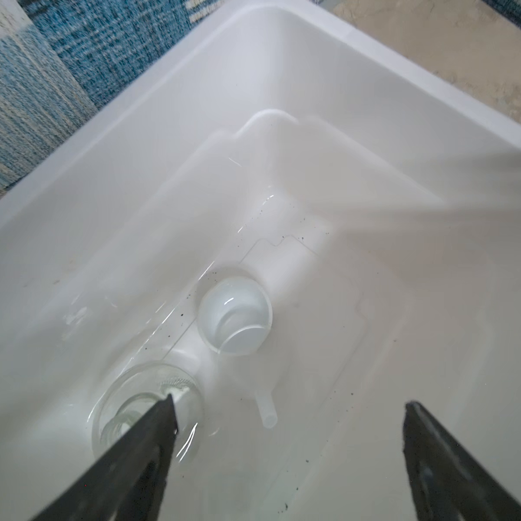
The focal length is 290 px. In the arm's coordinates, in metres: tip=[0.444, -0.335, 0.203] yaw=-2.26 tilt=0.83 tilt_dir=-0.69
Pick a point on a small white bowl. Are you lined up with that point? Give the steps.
Small white bowl: at (236, 316)
Where the gripper would land if it went straight down: (286, 389)
Offset right in the picture ≈ -0.046 m
Offset up in the picture ≈ 0.061 m
Picture right, in the arm's axes = (cos(yaw), sin(yaw)) = (cos(-2.26), sin(-2.26)) = (-0.636, -0.772)
Picture up, in the arm's axes = (-sin(yaw), cos(yaw)) = (0.772, -0.636)
Move = offset right · picture right + offset up · picture up = -0.046 · (-0.636, -0.772) + 0.061 · (0.772, -0.636) = (0.076, -0.003) m
Target = tip + move = (0.444, -0.335) + (0.076, -0.003) = (0.520, -0.338) m
Distance to move = √(0.076² + (-0.003)²) = 0.076 m
Lined up (within 0.02 m)? 0.076 ≥ 0.02, so no
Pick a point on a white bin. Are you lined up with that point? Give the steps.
White bin: at (384, 59)
Where the gripper would land if it went straight down: (286, 389)
Offset right in the picture ≈ 0.053 m
Offset up in the picture ≈ 0.158 m
Picture right, in the arm's axes = (cos(yaw), sin(yaw)) = (cos(-2.26), sin(-2.26)) = (-0.636, -0.772)
Picture up, in the arm's axes = (-sin(yaw), cos(yaw)) = (0.772, -0.636)
Move = offset right · picture right + offset up · picture up = 0.053 · (-0.636, -0.772) + 0.158 · (0.772, -0.636) = (0.088, -0.141) m
Target = tip + move = (0.444, -0.335) + (0.088, -0.141) = (0.532, -0.476) m
Distance to move = √(0.088² + (-0.141)²) = 0.166 m
Lined up (within 0.02 m)? 0.166 ≥ 0.02, so no
